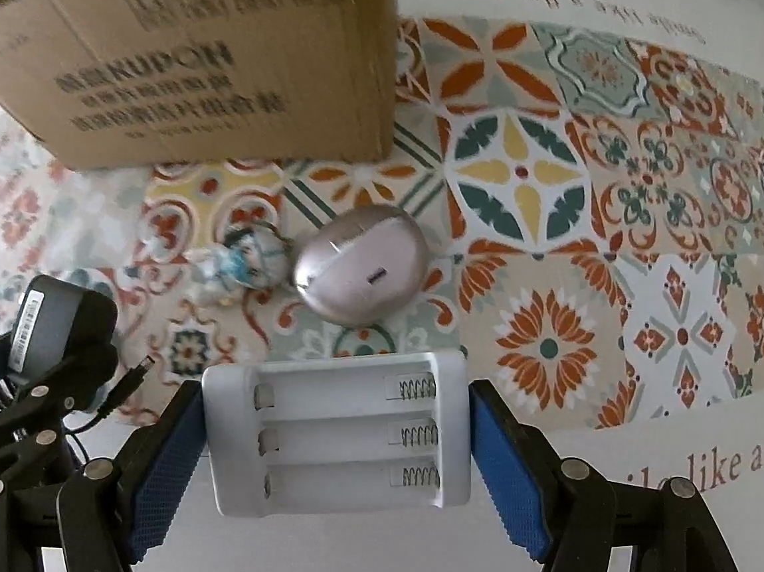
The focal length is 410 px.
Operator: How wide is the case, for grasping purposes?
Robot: 6.1 cm.
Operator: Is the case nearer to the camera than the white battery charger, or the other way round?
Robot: The white battery charger.
